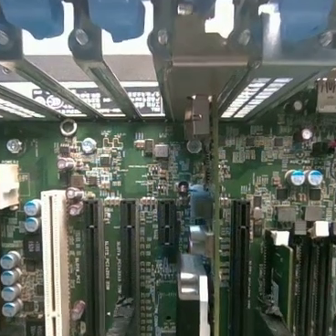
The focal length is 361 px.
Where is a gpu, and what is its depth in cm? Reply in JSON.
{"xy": [193, 316], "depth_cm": 13.5}
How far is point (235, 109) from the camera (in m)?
0.162
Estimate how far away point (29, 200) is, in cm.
20.2
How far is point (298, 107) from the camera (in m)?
0.190
